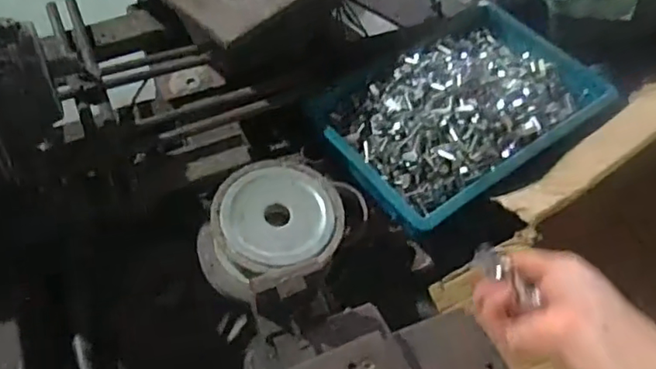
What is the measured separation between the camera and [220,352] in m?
0.81

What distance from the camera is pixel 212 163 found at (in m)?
0.78

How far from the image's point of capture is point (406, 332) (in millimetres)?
600

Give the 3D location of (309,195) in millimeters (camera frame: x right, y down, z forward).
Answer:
(-25, 14, 743)

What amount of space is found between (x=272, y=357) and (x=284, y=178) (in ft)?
0.90

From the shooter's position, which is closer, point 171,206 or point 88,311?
point 88,311

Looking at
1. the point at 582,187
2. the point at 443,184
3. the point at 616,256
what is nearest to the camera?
the point at 582,187

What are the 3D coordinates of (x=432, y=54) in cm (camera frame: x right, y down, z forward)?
(15.0, -19.1, 88.0)

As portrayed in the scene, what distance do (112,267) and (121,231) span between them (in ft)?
0.17

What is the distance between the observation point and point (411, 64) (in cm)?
87.0

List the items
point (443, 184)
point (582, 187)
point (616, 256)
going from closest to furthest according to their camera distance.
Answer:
1. point (582, 187)
2. point (443, 184)
3. point (616, 256)

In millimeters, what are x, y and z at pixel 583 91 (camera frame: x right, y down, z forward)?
(365, -136, 896)

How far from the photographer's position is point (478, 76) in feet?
2.71

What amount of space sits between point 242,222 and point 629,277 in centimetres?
58.4

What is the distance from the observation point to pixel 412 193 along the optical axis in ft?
2.60

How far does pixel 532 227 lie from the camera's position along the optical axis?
680 millimetres

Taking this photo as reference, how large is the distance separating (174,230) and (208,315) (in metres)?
0.13

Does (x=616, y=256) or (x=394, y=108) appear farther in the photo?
(x=616, y=256)

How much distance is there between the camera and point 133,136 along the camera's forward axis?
81.5 cm

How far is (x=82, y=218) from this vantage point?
2.476 feet

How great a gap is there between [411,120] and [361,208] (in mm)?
137

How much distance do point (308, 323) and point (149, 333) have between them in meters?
0.33
